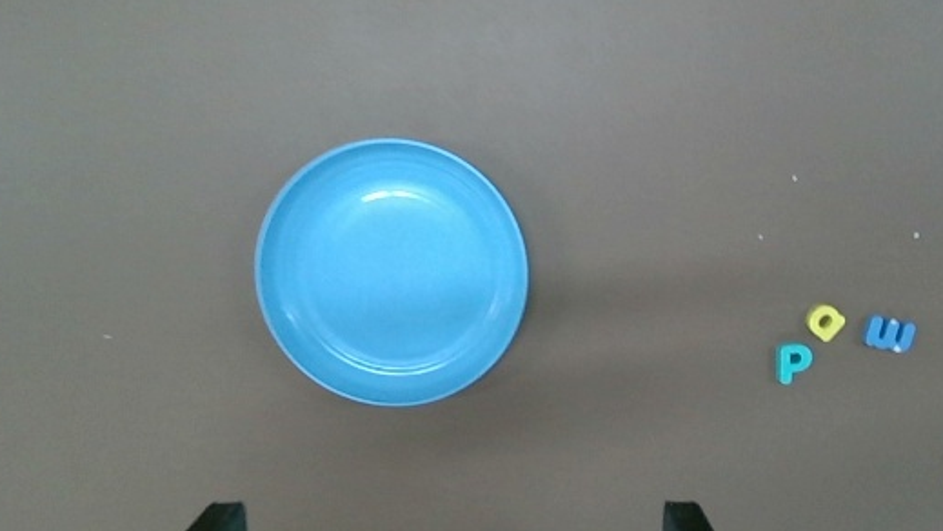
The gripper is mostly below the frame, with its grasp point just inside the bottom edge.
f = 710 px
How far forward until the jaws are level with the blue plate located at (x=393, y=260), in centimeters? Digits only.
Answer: 36.9
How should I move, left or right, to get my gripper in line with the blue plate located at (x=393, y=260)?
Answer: left
